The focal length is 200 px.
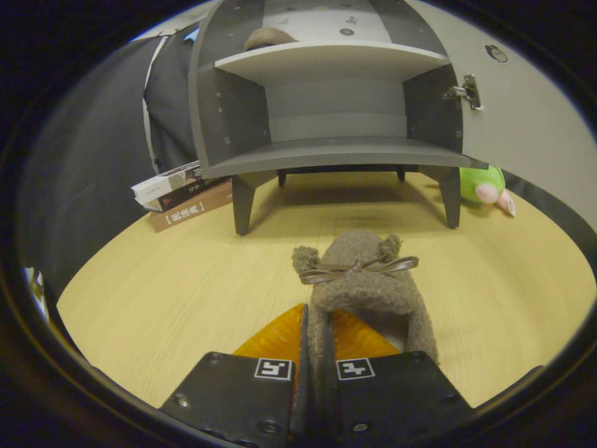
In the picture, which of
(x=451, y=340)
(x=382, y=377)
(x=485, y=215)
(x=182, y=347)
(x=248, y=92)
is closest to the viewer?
(x=382, y=377)

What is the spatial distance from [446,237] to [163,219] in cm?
48.9

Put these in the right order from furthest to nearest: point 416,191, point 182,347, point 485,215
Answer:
point 416,191 → point 485,215 → point 182,347

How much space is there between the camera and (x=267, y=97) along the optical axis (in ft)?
1.228

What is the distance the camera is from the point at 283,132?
422 mm

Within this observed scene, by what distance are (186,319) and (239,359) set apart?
13.6 centimetres

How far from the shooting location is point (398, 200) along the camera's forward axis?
327 millimetres

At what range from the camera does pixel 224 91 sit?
0.728 ft

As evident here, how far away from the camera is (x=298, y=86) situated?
13.79 inches

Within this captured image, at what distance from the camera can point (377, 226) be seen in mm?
264

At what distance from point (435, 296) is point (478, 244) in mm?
124

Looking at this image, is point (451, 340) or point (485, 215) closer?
point (451, 340)

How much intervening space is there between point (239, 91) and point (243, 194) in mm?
210

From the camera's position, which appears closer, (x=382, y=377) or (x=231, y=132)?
(x=382, y=377)

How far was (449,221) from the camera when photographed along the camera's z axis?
0.748 feet

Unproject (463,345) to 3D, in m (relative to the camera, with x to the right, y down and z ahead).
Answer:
(0.127, 0.108, 0.090)

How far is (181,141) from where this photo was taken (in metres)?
0.695

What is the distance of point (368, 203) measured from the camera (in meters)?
0.326

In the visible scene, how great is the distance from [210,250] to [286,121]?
0.351 metres

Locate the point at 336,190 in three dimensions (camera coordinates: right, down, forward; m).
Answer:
(0.074, -0.078, 0.399)

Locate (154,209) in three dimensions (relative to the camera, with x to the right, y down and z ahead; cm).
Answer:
(-31.8, -4.0, 36.7)
